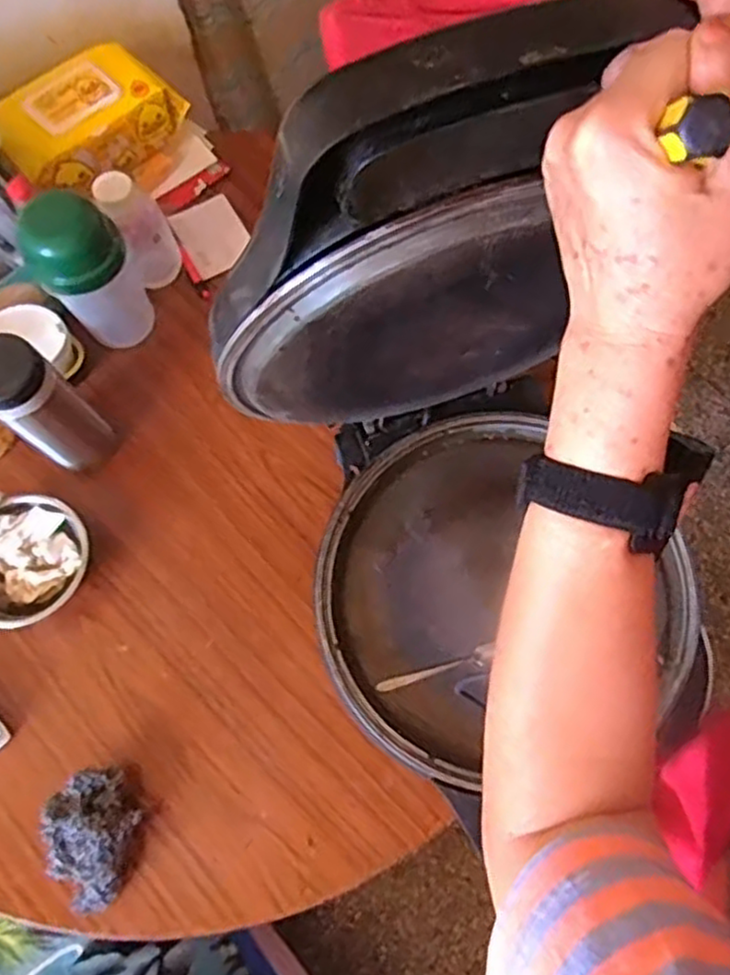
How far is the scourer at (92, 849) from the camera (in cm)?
61.5
